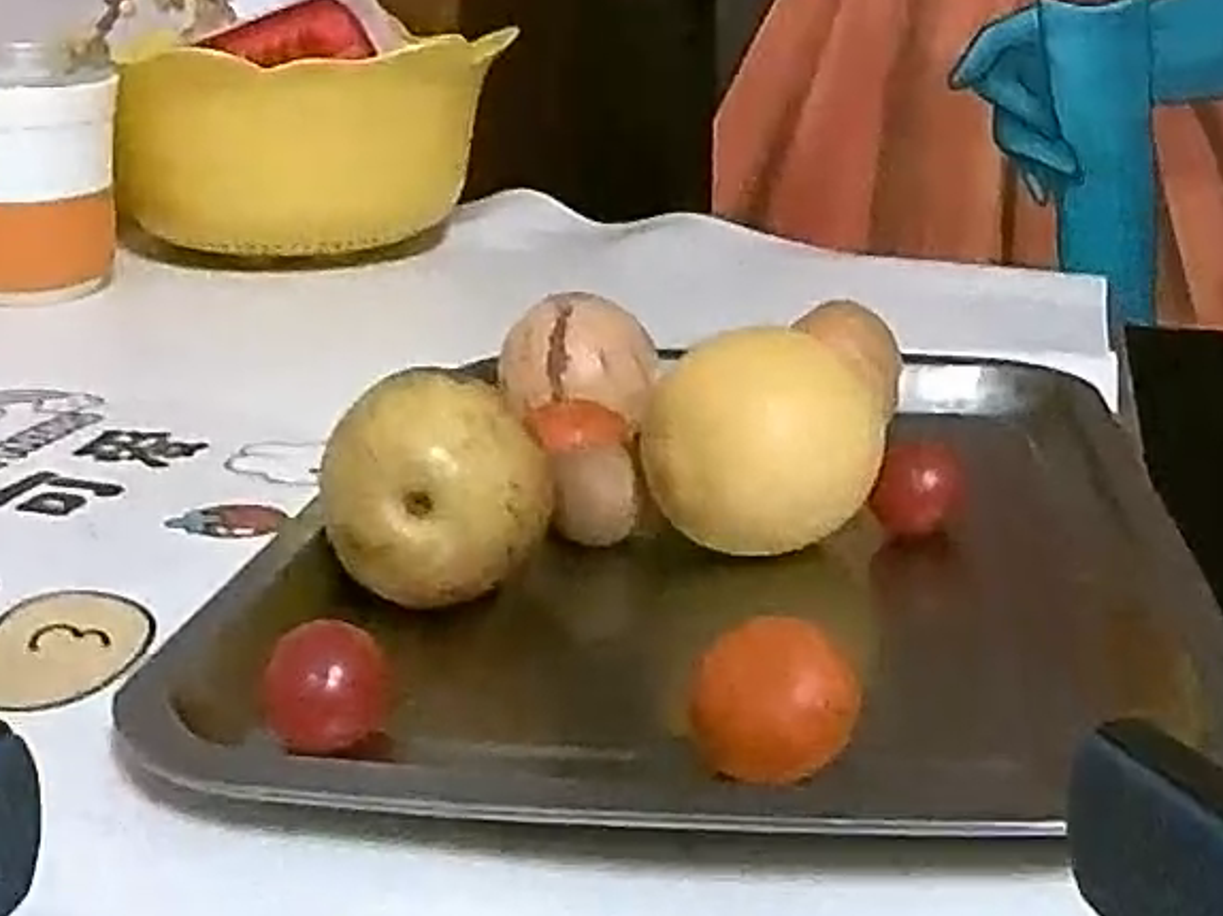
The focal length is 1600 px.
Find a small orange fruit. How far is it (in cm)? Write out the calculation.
Position in the image: (776, 695)
Edge pixels: (687, 701), (863, 701)
Size in pixels = 863 - 687 = 176 px
Physical size ≈ 3.0 cm
Depth = focal length * physical size / size in pixels = 1600 * 3.0 / 176 = 27.3 cm
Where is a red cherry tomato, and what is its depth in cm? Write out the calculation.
Position in the image: (329, 682)
Edge pixels: (258, 688), (395, 688)
Size in pixels = 395 - 258 = 137 px
Physical size ≈ 2.5 cm
Depth = focal length * physical size / size in pixels = 1600 * 2.5 / 137 = 29.2 cm
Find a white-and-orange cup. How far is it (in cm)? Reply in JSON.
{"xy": [22, 188], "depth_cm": 64.2}
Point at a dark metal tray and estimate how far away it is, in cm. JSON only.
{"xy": [1047, 563], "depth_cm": 37.3}
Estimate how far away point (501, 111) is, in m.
0.948
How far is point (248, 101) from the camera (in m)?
0.679
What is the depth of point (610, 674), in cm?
32.3
